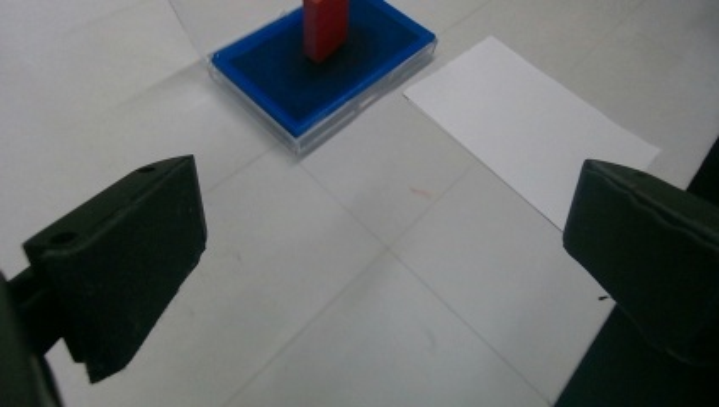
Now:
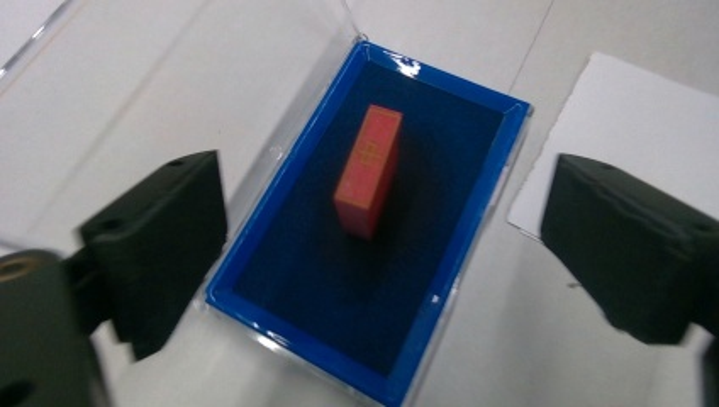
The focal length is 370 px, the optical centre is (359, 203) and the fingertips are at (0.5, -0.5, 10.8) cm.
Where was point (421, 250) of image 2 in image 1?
[343, 77]
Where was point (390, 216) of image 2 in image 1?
[333, 58]
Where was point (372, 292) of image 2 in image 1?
[306, 85]
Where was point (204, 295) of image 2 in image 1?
[211, 56]
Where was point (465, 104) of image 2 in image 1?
[399, 26]
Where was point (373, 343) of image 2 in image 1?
[297, 105]
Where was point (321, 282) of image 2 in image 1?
[280, 73]
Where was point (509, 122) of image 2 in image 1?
[421, 42]
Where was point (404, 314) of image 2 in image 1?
[320, 99]
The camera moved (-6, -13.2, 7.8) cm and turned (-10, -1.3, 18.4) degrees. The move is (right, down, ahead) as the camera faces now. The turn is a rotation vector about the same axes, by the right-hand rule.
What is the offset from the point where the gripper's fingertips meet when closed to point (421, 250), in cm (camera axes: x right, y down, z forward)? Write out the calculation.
In image 1: (343, 77)
Lens distortion: small
With the camera's turn undone = (343, 77) rotated by (10, 1.3, -18.4) degrees = (298, 12)
Shift in y = 12 - 250 = -238 px
Pixels from centre = 12 - 203 = -191 px
Depth = (focal length * move down - pixels from centre * move ahead) / shift = (370 * (-13.2) - (-191) * 7.8) / (-238) = (-4884 - (-1489.8)) / (-238) = -3394.2 / (-238) = 14.3 cm
Right of the camera = (x - centre x) * depth / focal length = (421 - 359) * 14.3 / 370 = 2.4 cm
Down from the camera = (y - centre y) * depth / focal length = (250 - 203) * 14.3 / 370 = 1.8 cm
Offset = (right, down, depth) - fingertips = (2.4, 1.8, 14.3) - (0.5, -0.5, 10.8) = (1.9, 2.3, 3.5) cm
Between the fingers? no
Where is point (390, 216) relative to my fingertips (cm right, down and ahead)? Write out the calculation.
In image 1: (333, 58)
Lens distortion: small
With the camera's turn undone = (333, 58) rotated by (10, 1.3, -18.4) degrees = (280, -5)
Shift in y = -5 - 216 = -221 px
Pixels from centre = -5 - 203 = -208 px
Depth = (focal length * move down - pixels from centre * move ahead) / shift = (370 * (-13.2) - (-208) * 7.8) / (-221) = (-4884 - (-1622.4)) / (-221) = -3261.6 / (-221) = 14.8 cm
Right of the camera = (x - centre x) * depth / focal length = (390 - 359) * 14.8 / 370 = 1.2 cm
Down from the camera = (y - centre y) * depth / focal length = (216 - 203) * 14.8 / 370 = 0.5 cm
Offset = (right, down, depth) - fingertips = (1.2, 0.5, 14.8) - (0.5, -0.5, 10.8) = (0.7, 1.0, 4.0) cm
Between the fingers? no
